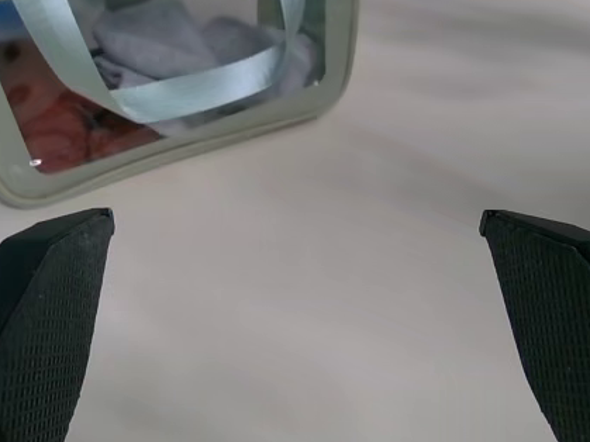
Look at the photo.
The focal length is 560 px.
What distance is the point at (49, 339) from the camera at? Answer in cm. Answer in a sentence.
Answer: The point at (49, 339) has a depth from the camera of 7.2cm.
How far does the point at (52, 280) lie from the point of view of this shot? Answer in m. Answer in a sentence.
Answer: The depth of the point at (52, 280) is 0.073m.
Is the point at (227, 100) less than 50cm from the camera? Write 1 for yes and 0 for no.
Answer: 1
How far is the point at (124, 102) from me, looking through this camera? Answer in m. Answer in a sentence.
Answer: The point at (124, 102) lies at roughly 0.299m from the camera.
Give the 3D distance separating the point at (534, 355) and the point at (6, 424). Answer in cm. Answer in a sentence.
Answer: The actual distance between the point at (534, 355) and the point at (6, 424) is close to 7.4cm.
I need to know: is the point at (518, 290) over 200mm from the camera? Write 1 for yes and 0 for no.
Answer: 0
